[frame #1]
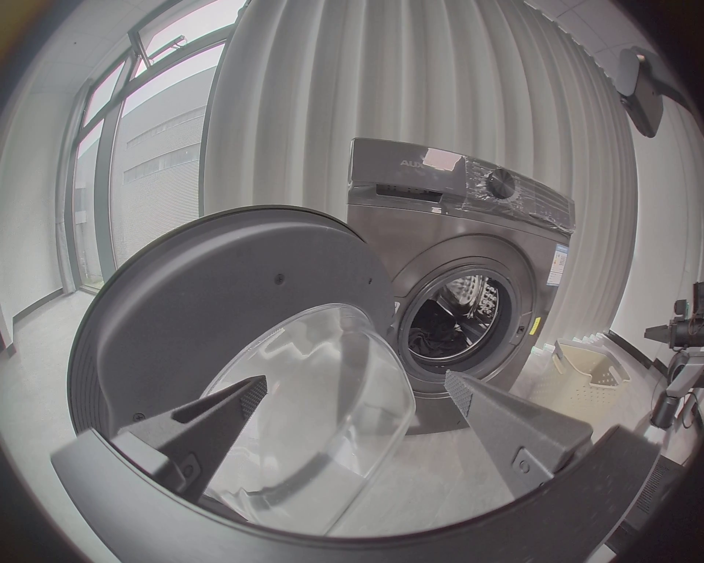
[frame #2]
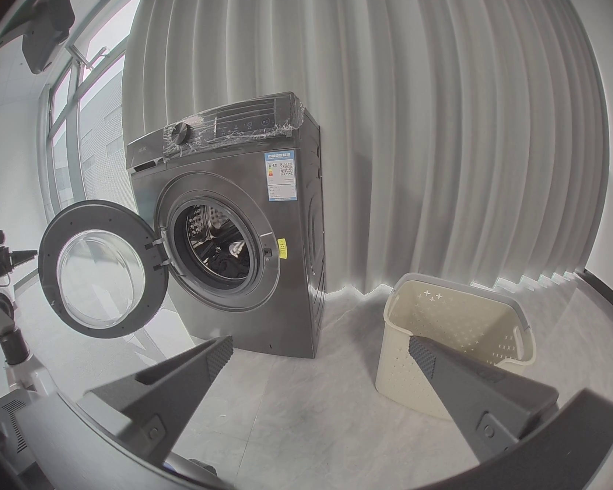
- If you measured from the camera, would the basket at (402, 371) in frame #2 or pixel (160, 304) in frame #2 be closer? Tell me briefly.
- The basket at (402, 371) in frame #2, I think.
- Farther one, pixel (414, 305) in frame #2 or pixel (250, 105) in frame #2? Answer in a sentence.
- Pixel (414, 305) in frame #2 is further.
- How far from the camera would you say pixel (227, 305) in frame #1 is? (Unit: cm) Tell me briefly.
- About 10 centimetres from the camera.
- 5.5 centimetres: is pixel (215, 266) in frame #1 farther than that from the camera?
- Yes.
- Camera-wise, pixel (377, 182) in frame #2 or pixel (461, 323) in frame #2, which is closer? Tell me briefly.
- Going with pixel (461, 323) in frame #2.
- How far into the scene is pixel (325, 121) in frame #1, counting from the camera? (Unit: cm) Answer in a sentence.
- The depth is 61 centimetres.
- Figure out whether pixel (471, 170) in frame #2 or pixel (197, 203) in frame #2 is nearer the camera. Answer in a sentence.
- Pretty sure it's pixel (197, 203) in frame #2.
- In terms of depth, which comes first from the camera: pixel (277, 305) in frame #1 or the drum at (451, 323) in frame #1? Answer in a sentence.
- That would be pixel (277, 305) in frame #1.
